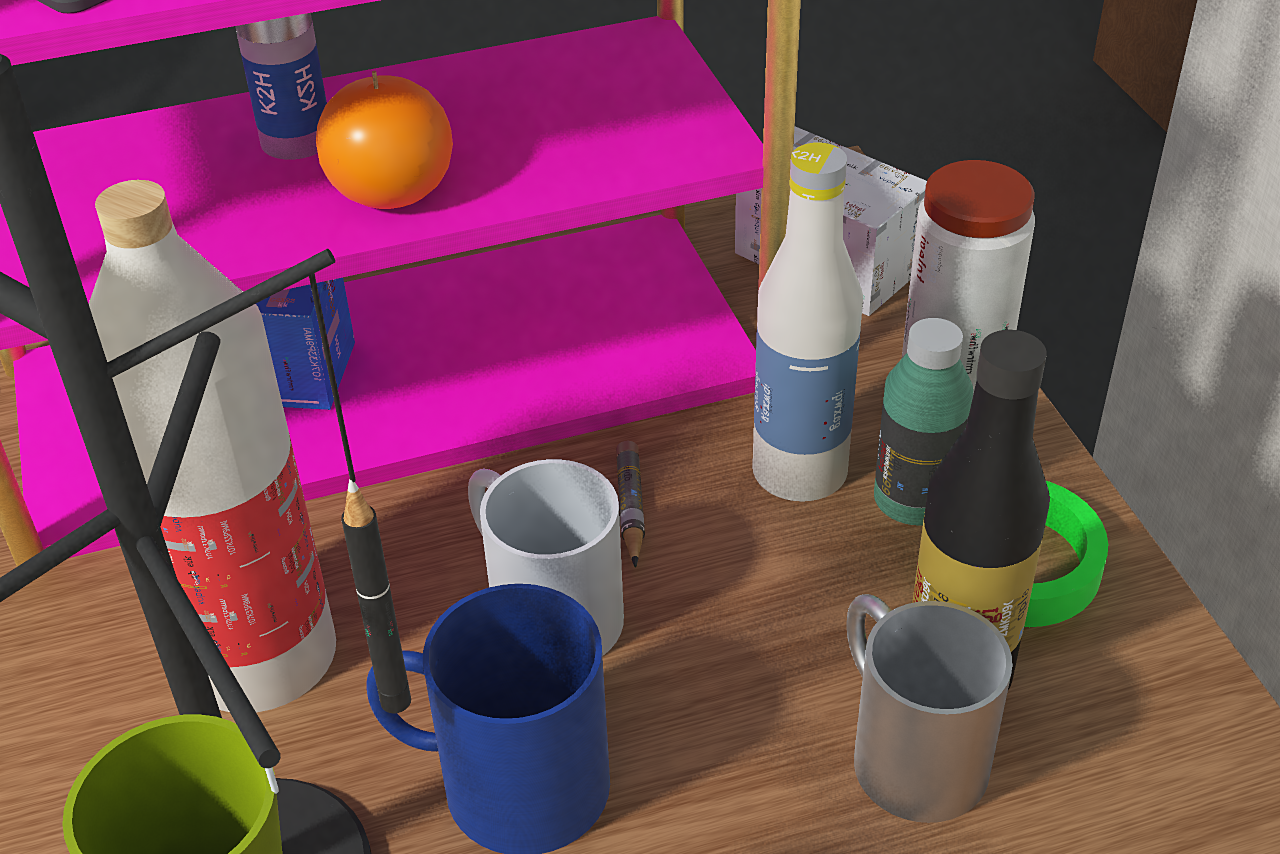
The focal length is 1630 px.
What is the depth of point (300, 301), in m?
1.015
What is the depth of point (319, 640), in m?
0.899
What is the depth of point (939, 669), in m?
0.856
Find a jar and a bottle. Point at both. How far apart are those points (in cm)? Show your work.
Jar: at (971, 252), depth ≈ 97.4 cm
Bottle: at (808, 338), depth ≈ 91.8 cm
Offset across the image ≈ 11.7 cm
Depth offset = 97.4 - 91.8 = 5.6 cm
Distance = √(offset across the image² + depth offset²) = √(11.7² + 5.6²) = 13.0 cm
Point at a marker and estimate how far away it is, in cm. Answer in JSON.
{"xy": [630, 497], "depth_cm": 99.3}
